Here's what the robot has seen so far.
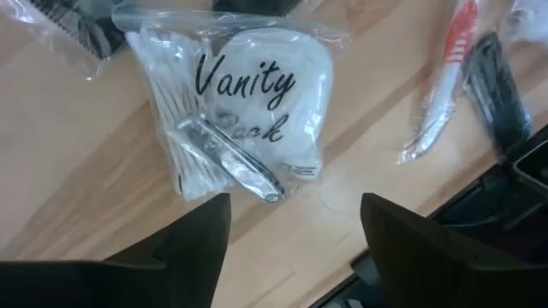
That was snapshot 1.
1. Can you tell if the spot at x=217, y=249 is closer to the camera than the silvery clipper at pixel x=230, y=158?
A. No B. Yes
B.
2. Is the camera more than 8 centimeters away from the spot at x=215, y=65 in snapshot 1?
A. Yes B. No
A.
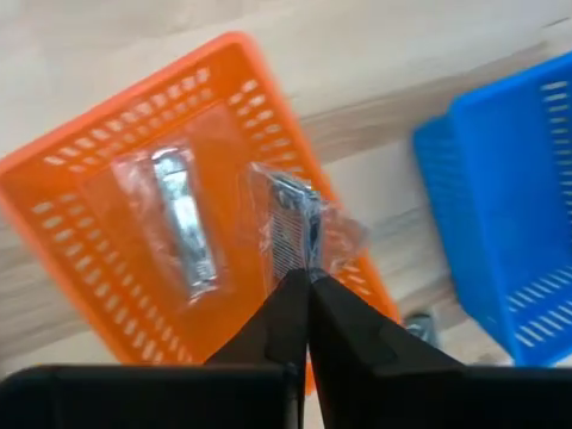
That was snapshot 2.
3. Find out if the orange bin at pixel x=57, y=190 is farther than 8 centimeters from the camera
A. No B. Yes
B.
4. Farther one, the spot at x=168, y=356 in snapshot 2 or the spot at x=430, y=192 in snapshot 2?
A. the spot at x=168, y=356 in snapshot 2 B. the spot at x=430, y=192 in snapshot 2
B.
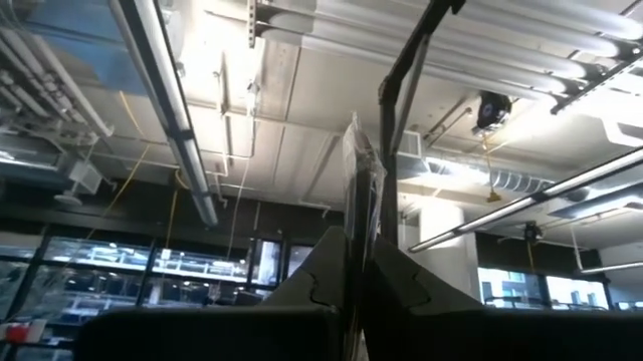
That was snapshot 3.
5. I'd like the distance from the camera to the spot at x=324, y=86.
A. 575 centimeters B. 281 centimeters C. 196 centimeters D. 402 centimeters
B.
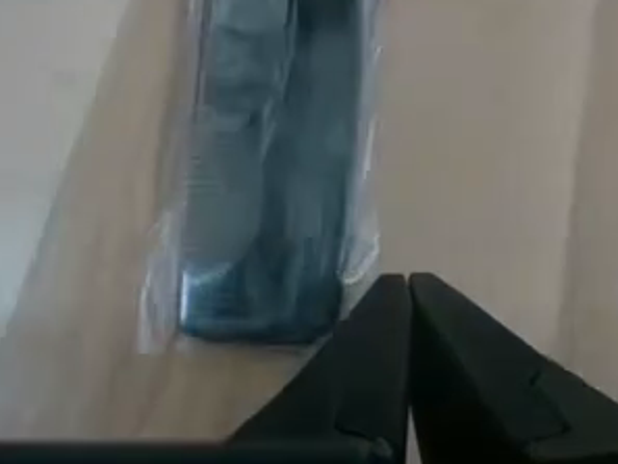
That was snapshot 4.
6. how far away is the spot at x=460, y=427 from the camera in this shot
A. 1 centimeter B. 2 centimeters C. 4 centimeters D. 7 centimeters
D.
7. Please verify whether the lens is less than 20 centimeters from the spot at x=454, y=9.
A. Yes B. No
A.
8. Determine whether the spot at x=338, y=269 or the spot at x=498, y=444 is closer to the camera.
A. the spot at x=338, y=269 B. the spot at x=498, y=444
B.
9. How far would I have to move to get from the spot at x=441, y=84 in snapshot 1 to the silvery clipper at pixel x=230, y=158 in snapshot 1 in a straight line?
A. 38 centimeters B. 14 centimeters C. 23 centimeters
B.
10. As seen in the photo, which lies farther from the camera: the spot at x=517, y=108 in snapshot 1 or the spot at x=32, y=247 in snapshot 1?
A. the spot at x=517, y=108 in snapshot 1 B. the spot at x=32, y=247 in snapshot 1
A.
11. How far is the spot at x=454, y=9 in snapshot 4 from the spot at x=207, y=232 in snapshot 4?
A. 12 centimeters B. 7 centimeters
B.
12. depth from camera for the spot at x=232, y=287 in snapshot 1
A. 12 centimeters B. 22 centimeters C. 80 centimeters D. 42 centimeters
B.
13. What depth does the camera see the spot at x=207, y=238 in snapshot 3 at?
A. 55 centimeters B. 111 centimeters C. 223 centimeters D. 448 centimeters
D.
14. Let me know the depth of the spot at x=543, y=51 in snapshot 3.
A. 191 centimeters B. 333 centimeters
A.
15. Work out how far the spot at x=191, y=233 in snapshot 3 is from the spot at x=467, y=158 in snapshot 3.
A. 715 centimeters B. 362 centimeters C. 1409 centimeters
B.
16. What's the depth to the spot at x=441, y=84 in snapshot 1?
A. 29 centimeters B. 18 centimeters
B.
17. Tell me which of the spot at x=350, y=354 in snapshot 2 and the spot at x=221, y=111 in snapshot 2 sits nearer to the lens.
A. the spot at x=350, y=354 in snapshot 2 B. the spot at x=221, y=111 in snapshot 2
A.
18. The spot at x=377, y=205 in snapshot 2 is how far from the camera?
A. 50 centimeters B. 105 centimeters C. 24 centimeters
C.
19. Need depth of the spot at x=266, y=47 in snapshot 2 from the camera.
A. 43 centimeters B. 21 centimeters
B.
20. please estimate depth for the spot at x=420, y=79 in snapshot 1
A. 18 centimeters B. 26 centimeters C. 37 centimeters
A.
